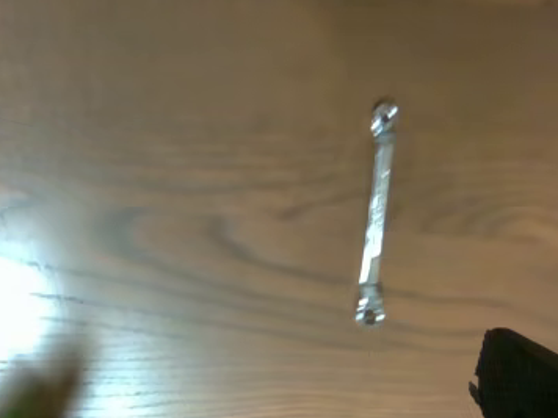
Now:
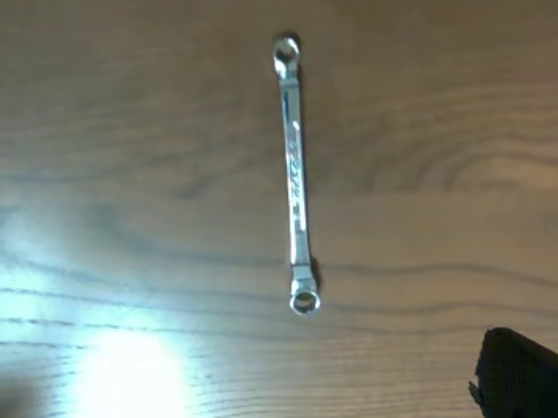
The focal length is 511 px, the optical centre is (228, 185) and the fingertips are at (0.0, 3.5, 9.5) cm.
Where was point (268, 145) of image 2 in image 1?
[357, 186]
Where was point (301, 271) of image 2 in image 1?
[370, 291]
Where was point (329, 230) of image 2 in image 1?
[394, 259]
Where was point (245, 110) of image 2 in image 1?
[342, 155]
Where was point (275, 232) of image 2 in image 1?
[349, 256]
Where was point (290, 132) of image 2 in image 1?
[380, 177]
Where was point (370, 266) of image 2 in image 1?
[421, 293]
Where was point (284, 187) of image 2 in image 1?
[365, 220]
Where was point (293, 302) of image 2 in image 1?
[362, 316]
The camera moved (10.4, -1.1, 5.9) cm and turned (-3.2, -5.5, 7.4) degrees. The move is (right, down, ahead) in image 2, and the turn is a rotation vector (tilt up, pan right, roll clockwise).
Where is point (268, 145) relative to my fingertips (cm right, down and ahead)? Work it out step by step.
In image 1: (357, 186)
Lens distortion: small
With the camera's turn undone = (357, 186) rotated by (3.2, 5.5, -7.4) degrees = (408, 137)
Disparity in x = 408 − 268 = 140 px
Pixels from centre = 408 − 228 = 180 px
Depth = (focal length × move right − pixels from centre × move ahead) ÷ disparity = (511 × 10.4 − 180 × 5.9) ÷ 140 = (5314.4 − 1062) ÷ 140 = 4252.4 ÷ 140 = 30.4 cm
Right of the camera = (x − centre x) × depth ÷ focal length = (268 − 228) × 30.4 ÷ 511 = 2.4 cm
Down from the camera = (y − centre y) × depth ÷ focal length = (145 − 185) × 30.4 ÷ 511 = -2.4 cm
From the fingertips = (right, down, depth) − fingertips = (2.4, -2.4, 30.4) − (0.0, 3.5, 9.5) = (2.4, -5.9, 20.9) cm
Would closing now pinch that exact spot? no
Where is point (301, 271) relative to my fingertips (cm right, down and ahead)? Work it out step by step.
In image 1: (370, 291)
Lens distortion: small
With the camera's turn undone = (370, 291) rotated by (3.2, 5.5, -7.4) degrees = (434, 242)
Disparity in x = 434 − 301 = 133 px
Pixels from centre = 434 − 228 = 206 px
Depth = (focal length × move right − pixels from centre × move ahead) ÷ disparity = (511 × 10.4 − 206 × 5.9) ÷ 133 = (5314.4 − 1215.4) ÷ 133 = 4099 ÷ 133 = 30.8 cm
Right of the camera = (x − centre x) × depth ÷ focal length = (301 − 228) × 30.8 ÷ 511 = 4.4 cm
Down from the camera = (y − centre y) × depth ÷ focal length = (271 − 185) × 30.8 ÷ 511 = 5.2 cm
From the fingertips = (right, down, depth) − fingertips = (4.4, 5.2, 30.8) − (0.0, 3.5, 9.5) = (4.4, 1.7, 21.3) cm
Would closing now pinch that exact spot? no
